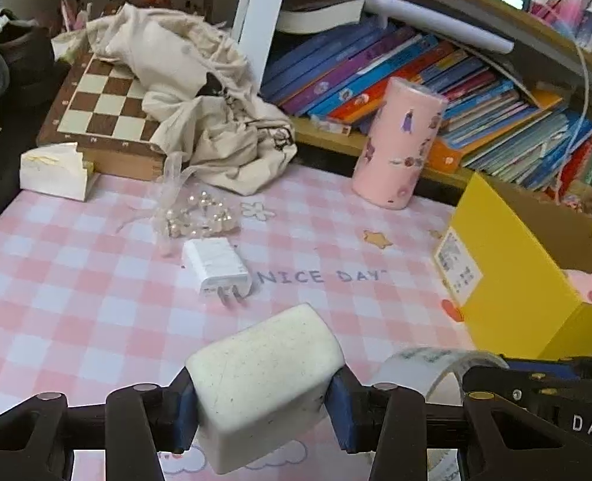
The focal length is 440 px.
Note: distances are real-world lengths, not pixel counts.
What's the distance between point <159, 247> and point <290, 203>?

18.4 cm.

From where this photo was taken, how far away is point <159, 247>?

38.3 cm.

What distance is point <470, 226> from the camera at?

44.3 cm.

